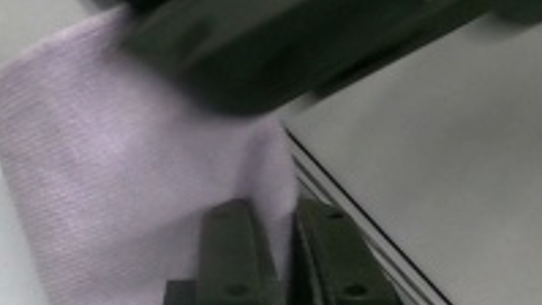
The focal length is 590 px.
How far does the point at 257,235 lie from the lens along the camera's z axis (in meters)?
0.08

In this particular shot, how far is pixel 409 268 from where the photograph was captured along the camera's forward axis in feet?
0.48

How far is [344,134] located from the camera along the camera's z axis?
0.512ft

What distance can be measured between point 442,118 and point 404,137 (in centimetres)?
1.5

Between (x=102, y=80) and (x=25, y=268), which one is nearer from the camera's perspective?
(x=102, y=80)

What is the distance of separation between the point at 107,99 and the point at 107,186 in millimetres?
13

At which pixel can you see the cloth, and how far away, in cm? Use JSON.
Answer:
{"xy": [115, 186], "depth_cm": 8.6}

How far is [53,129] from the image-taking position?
0.279 feet

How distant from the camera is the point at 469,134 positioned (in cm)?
17.2

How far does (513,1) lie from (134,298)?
0.208ft

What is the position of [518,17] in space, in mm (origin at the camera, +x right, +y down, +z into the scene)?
(29, -15, 73)

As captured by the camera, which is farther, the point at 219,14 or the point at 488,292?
the point at 488,292

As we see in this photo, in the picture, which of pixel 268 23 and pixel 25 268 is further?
pixel 25 268

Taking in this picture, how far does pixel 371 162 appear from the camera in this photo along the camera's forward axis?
0.16 m

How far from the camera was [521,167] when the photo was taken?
0.17 m

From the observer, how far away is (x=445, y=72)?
0.18 meters

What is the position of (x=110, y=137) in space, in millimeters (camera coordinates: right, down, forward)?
(-24, -2, 86)

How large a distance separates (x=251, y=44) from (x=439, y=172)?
0.10 m
